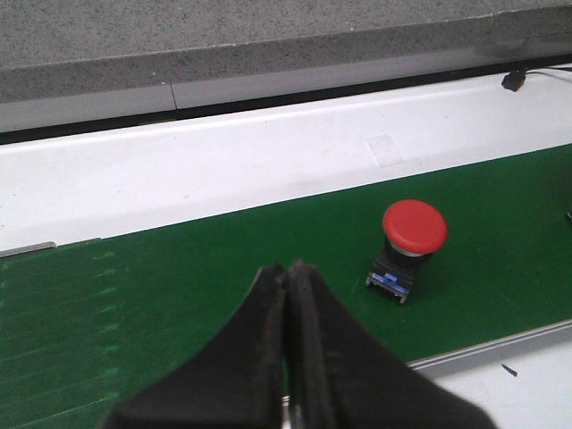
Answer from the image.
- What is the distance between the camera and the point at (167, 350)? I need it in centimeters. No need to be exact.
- Looks like 29 cm.
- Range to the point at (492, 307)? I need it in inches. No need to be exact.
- It's roughly 12 in from the lens.
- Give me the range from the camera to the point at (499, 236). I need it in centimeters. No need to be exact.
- The depth is 34 cm.
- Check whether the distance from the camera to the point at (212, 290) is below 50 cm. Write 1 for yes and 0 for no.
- 1
